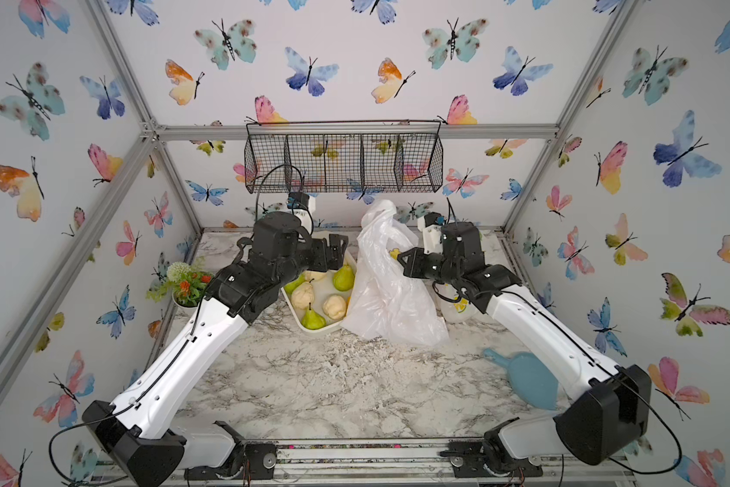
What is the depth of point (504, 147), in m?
1.019
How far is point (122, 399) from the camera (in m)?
0.398
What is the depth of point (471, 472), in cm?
73.6
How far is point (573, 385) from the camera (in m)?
0.441
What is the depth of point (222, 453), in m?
0.616
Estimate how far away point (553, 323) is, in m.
0.487
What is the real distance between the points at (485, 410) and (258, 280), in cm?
70.2
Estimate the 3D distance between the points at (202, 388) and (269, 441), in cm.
23.1
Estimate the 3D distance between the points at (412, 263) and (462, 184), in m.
0.575
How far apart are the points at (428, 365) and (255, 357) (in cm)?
48.6
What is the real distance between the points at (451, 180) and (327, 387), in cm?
78.1
